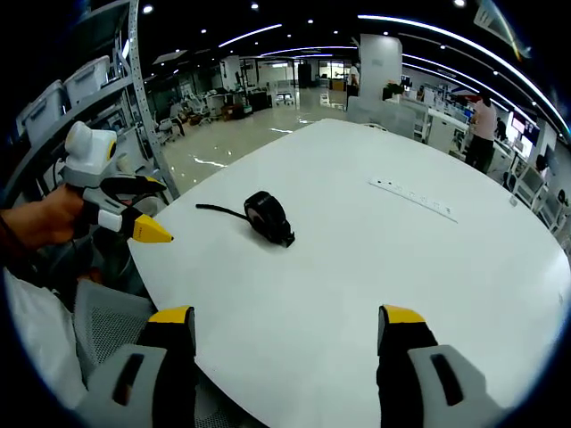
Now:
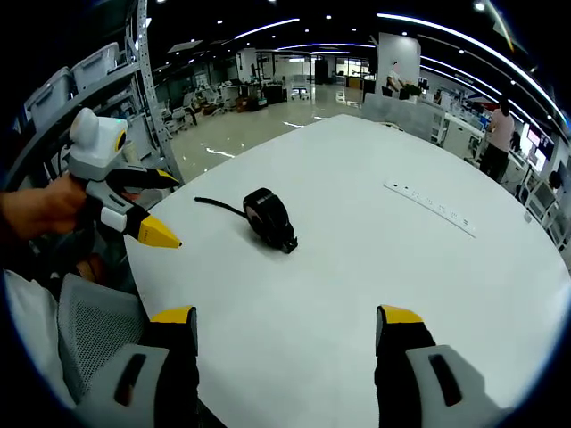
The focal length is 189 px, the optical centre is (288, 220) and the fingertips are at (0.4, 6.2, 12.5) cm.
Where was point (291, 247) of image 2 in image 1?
[289, 241]
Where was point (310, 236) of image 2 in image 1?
[306, 234]
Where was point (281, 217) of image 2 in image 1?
[279, 215]
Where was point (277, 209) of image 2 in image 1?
[275, 209]
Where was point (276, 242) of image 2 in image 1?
[276, 238]
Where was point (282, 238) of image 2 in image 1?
[281, 234]
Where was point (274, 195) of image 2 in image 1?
[271, 196]
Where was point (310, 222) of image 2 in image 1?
[305, 221]
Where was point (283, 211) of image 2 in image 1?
[280, 210]
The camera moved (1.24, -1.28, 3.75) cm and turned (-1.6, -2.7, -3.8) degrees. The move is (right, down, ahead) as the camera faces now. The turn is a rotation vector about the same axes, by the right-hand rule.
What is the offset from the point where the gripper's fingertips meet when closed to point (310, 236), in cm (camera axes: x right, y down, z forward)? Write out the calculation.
Same point in image 1: (306, 234)
Lens distortion: small
With the camera's turn undone = (306, 234) rotated by (1.6, 2.7, 3.8) degrees = (314, 230)
Disparity in y = 230 - 236 = -6 px, too small to triangulate
Depth ≈ 33.4 cm
Right of the camera = (x - centre x) × depth / focal length = (310 - 288) × 33.4 / 189 = 3.9 cm
Down from the camera = (y - centre y) × depth / focal length = (236 - 220) × 33.4 / 189 = 2.8 cm
Offset = (right, down, depth) - fingertips = (3.9, 2.8, 33.4) - (0.4, 6.2, 12.5) = (3.5, -3.4, 20.9) cm
Is that point where the fingertips would close? no
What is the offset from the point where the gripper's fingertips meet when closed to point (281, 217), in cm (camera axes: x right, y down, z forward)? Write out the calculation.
Same point in image 1: (279, 215)
Lens distortion: small
With the camera's turn undone = (279, 215) rotated by (1.6, 2.7, 3.8) degrees = (288, 209)
Disparity in y = 209 - 217 = -8 px, too small to triangulate
Depth ≈ 29.1 cm
Right of the camera = (x - centre x) × depth / focal length = (281 - 288) × 29.1 / 189 = -1.1 cm
Down from the camera = (y - centre y) × depth / focal length = (217 - 220) × 29.1 / 189 = -0.5 cm
Offset = (right, down, depth) - fingertips = (-1.1, -0.5, 29.1) - (0.4, 6.2, 12.5) = (-1.5, -6.7, 16.6) cm
Is that point where the fingertips would close? no
